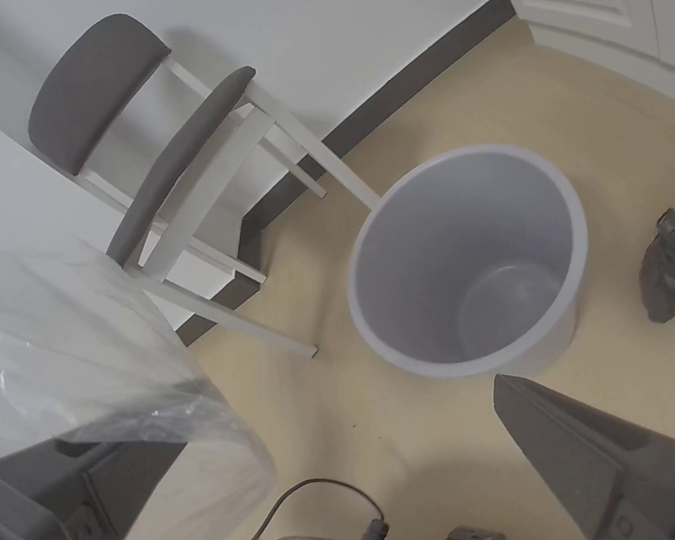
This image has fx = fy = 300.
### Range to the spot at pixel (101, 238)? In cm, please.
72

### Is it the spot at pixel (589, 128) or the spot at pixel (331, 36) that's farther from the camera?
spot at pixel (331, 36)

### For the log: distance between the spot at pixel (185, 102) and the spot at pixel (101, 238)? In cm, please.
45

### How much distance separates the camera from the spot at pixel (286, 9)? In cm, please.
61

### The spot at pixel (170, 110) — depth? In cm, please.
75

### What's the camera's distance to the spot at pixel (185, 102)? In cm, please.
74

